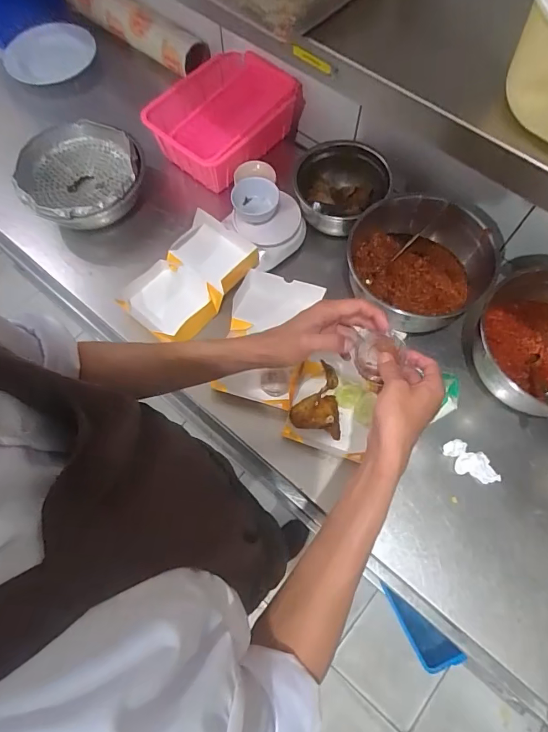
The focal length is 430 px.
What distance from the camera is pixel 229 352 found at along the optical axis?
496mm

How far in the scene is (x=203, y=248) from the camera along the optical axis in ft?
2.881

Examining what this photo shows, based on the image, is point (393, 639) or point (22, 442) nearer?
point (22, 442)

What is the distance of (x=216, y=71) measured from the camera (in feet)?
3.583

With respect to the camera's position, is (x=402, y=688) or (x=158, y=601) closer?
(x=158, y=601)

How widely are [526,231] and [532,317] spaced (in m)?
0.192

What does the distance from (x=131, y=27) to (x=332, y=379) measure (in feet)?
3.529

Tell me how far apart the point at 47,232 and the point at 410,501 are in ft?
2.966

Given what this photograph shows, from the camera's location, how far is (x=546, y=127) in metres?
0.427

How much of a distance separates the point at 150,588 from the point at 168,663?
1.55 inches

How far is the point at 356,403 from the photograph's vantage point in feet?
2.498

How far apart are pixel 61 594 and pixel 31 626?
0.018 meters

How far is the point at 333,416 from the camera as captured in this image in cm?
73.5

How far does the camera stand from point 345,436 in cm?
76.4

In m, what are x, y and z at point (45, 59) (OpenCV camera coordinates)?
(-0.583, -0.779, 1.130)

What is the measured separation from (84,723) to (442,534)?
2.158ft

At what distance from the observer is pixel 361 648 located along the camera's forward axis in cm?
134.0

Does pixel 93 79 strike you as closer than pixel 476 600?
No

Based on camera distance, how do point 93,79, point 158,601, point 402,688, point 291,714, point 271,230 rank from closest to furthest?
point 158,601
point 291,714
point 271,230
point 93,79
point 402,688

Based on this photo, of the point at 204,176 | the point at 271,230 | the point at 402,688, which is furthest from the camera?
the point at 402,688

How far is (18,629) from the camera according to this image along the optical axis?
0.548ft

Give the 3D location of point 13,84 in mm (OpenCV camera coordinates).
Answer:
(-686, -739, 1167)

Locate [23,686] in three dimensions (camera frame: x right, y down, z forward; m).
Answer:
(-0.095, 0.121, 0.158)
